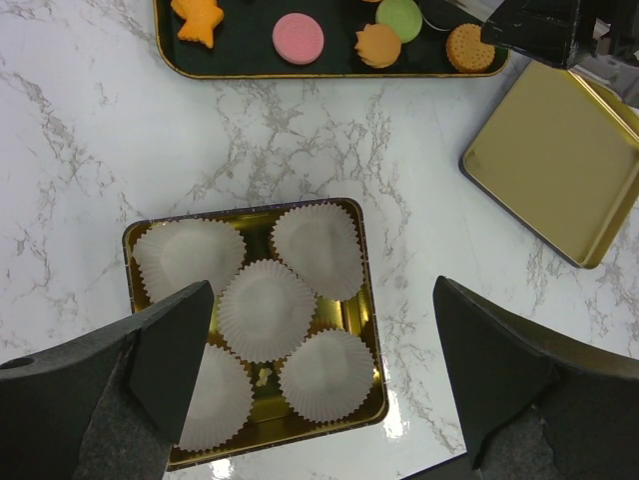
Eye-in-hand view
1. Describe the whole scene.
A gold tray holding white paper baking cups sits on a white marbled surface, between two dark gripper fingers. At the top is a dark tray with colourful cookie-like items, including a pink round one and an orange star-shaped one. An empty gold tray lies at the right.
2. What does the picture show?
It shows a gripper's view of trays on a marbled surface, one with paper baking cups, one with cookie-like items and one empty.
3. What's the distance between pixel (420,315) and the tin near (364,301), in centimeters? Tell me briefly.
The direct distance between pixel (420,315) and the tin near (364,301) works out to 7.6 centimeters.
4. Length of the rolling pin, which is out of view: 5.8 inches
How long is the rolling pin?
The rolling pin is 5.8 inches long.
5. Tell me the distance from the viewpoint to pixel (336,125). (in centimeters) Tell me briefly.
The camera is separated from pixel (336,125) by 35.1 centimeters.
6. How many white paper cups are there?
There are five white paper cups.
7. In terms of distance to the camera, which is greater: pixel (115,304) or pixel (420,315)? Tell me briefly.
Given pixel (115,304) and pixel (420,315), the farther one from the lens is pixel (420,315).
